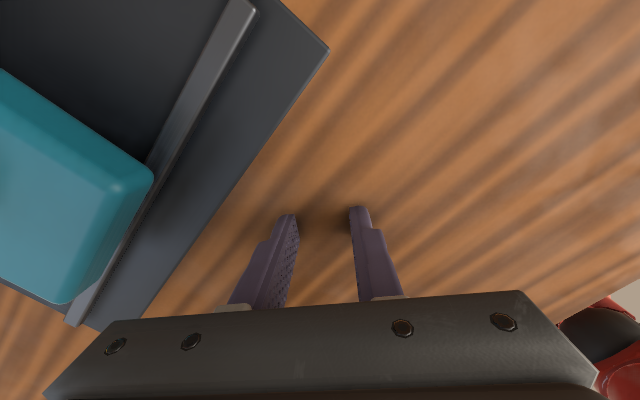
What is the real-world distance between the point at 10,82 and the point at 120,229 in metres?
0.072

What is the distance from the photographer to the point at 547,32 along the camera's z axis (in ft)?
0.353

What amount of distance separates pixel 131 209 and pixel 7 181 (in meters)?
0.042

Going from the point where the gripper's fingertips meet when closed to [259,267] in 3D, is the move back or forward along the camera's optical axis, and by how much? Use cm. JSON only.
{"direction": "back", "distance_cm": 4.9}

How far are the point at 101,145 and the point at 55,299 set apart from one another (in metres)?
0.085

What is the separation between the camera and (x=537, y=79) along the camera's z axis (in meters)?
0.115

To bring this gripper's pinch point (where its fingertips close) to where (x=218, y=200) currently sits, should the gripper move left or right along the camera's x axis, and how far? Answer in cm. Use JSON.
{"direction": "left", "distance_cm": 6.4}

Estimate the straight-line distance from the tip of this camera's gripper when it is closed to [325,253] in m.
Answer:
0.022

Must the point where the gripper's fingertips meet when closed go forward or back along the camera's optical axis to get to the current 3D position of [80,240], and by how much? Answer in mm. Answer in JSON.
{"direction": "back", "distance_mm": 45}

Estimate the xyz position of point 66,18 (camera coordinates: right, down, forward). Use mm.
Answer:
(-120, -86, 115)

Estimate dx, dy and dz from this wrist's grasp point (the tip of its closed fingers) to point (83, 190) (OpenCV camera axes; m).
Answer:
(-0.097, -0.019, -0.055)

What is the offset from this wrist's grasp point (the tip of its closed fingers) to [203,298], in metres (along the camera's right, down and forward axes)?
(-0.090, 0.059, 0.031)

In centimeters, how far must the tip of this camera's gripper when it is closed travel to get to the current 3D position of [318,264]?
3.1

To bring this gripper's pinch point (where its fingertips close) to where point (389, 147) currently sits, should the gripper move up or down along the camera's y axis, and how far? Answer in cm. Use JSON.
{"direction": "up", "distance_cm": 4.3}

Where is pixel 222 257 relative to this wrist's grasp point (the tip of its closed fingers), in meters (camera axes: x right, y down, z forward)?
(-0.069, 0.024, 0.015)

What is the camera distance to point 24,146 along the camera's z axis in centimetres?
9.1

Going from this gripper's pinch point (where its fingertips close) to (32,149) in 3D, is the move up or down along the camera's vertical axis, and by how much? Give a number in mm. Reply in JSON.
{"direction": "up", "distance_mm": 34}

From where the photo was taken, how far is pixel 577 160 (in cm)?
12.9

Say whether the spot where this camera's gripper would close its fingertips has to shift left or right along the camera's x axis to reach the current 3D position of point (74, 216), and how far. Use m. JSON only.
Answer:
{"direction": "left", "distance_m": 0.106}

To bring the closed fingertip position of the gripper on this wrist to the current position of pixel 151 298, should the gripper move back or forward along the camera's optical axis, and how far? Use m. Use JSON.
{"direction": "forward", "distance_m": 0.033}
